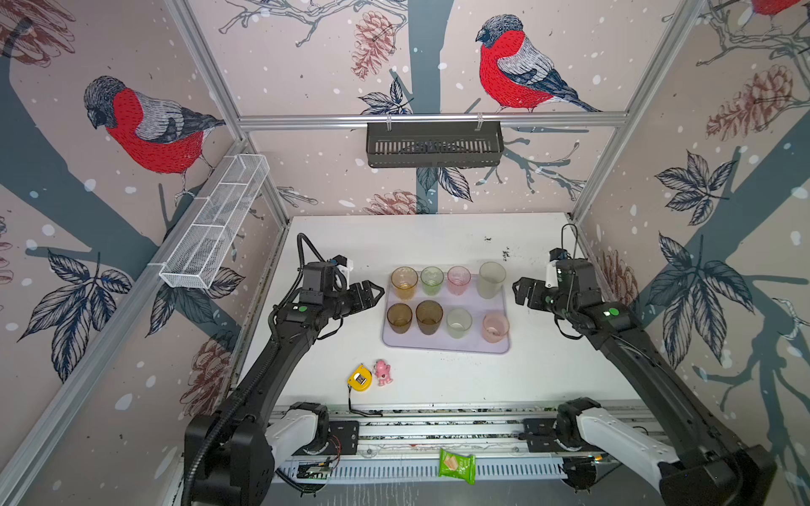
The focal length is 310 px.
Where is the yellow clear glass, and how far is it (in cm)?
(403, 279), 95.3 cm
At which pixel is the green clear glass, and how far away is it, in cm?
(432, 278), 100.2 cm
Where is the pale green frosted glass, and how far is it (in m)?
(492, 275), 0.931 m
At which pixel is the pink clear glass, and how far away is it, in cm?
(459, 279), 102.1 cm
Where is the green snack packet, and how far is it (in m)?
(449, 462), 0.697 m
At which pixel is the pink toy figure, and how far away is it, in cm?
(382, 369), 83.0 cm
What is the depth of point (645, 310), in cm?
89.8
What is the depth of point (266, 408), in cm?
44.0
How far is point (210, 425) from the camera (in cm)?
39.4
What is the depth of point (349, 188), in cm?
116.6
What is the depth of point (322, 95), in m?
0.907
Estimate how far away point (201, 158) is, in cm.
82.4
